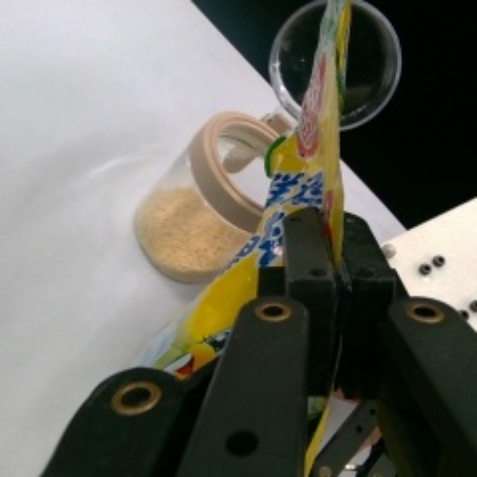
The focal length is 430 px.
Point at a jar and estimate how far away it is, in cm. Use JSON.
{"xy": [199, 209], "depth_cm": 25.0}
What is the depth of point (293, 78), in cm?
27.8
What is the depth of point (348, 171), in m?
0.52
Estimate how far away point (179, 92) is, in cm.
39.2
